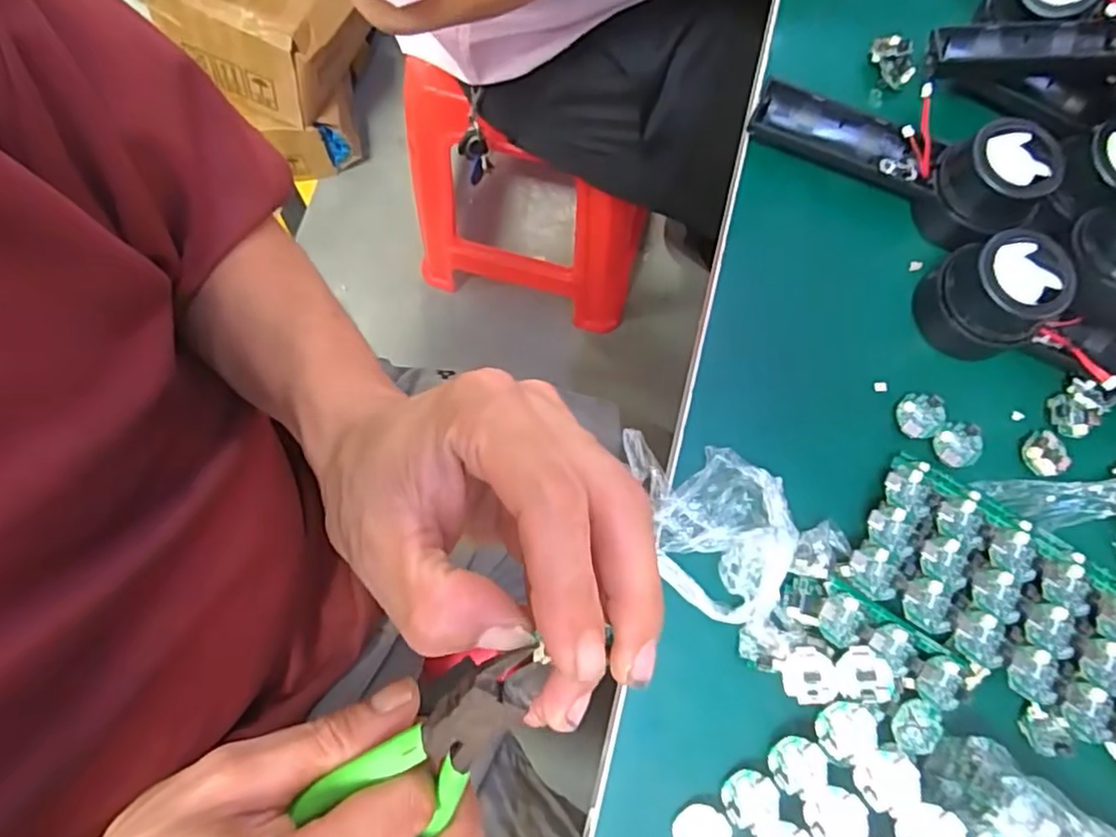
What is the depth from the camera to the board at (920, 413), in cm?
34.3
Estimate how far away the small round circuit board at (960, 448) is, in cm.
34.0
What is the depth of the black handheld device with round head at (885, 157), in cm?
36.7
